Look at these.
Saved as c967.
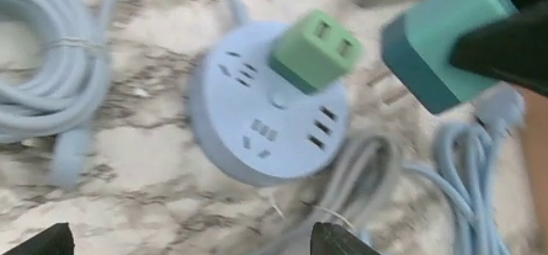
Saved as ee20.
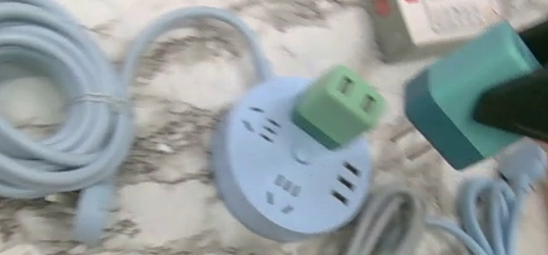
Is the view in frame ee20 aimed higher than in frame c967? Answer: yes
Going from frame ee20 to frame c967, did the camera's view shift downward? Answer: yes
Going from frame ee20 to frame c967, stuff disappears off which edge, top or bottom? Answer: top
